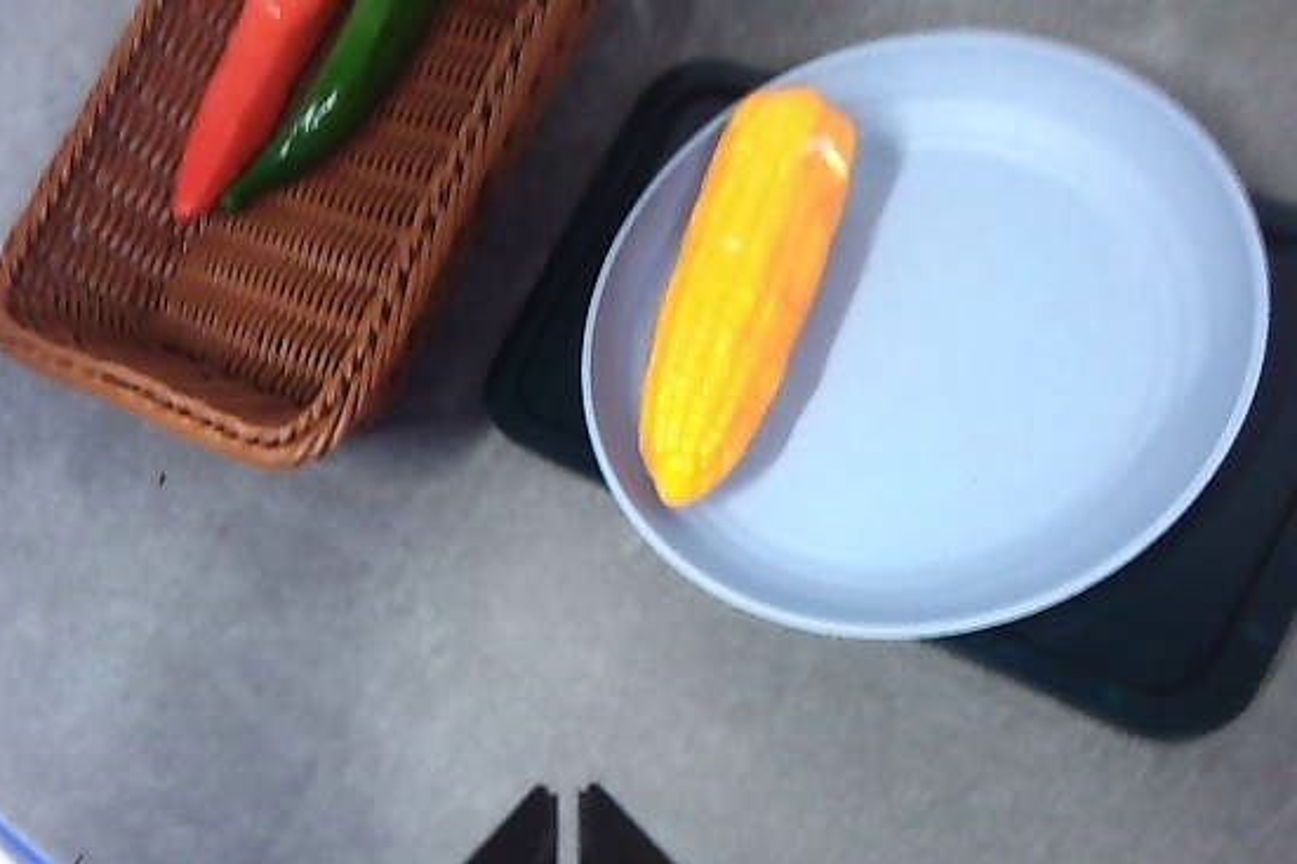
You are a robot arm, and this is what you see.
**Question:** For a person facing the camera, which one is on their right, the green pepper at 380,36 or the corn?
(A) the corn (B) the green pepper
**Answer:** (B) the green pepper

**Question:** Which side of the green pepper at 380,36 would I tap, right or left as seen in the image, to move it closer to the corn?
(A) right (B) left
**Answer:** (B) left

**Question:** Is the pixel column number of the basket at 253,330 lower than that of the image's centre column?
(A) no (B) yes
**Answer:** (B) yes

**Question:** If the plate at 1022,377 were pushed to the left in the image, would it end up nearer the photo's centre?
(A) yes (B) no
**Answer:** (A) yes

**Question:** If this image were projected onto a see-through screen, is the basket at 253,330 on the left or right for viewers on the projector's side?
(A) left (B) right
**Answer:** (A) left

